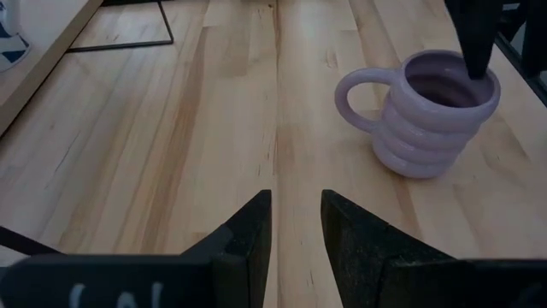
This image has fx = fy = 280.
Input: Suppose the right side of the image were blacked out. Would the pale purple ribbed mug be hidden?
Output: yes
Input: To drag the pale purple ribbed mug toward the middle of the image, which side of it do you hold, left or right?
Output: left
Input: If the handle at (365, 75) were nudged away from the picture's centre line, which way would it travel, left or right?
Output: right
